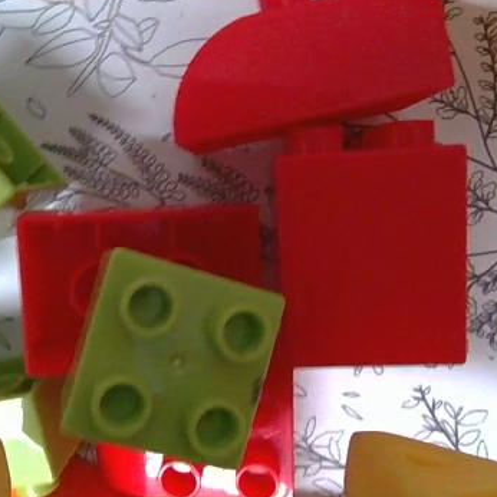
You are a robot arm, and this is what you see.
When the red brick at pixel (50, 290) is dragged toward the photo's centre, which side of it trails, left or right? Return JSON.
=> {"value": "left"}
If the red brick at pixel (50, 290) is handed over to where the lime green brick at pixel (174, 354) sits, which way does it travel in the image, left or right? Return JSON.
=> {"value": "right"}
